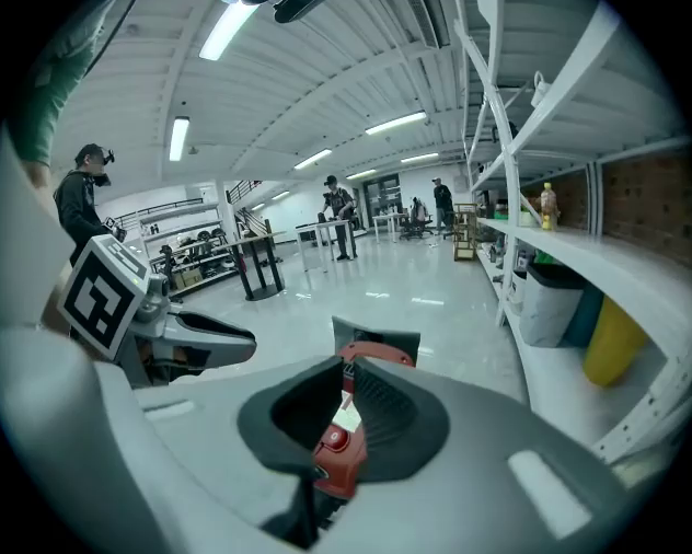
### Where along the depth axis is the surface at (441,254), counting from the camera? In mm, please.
About 2550 mm from the camera.

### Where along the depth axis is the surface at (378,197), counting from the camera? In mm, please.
About 5202 mm from the camera.

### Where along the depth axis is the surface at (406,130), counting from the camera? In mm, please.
About 3215 mm from the camera.

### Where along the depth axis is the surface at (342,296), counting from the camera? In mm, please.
About 1715 mm from the camera.

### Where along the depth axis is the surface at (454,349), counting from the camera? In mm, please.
About 761 mm from the camera.

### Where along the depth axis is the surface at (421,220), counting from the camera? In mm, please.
About 4350 mm from the camera.

